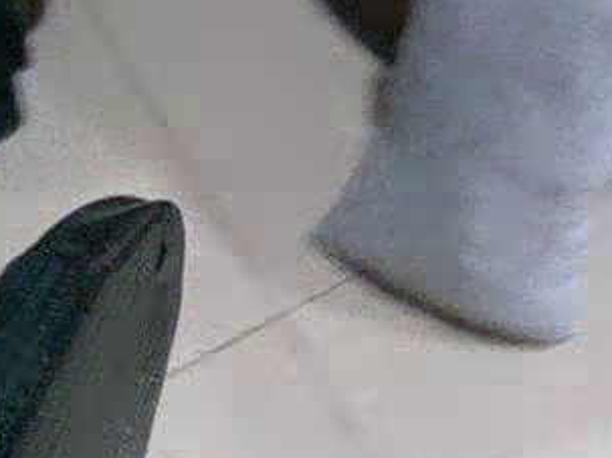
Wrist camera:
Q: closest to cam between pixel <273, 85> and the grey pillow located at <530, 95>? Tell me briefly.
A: It looks like the grey pillow located at <530, 95> is nearer.
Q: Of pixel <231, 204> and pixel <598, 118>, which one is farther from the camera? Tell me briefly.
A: My answer is pixel <231, 204>.
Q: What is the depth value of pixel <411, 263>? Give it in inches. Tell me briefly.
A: Looks like 31.0 inches.
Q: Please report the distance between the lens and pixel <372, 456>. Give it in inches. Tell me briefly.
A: 29.0 inches, roughly.
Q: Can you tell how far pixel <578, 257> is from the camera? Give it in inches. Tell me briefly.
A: About 28.7 inches from the camera.
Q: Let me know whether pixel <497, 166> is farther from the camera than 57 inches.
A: No.
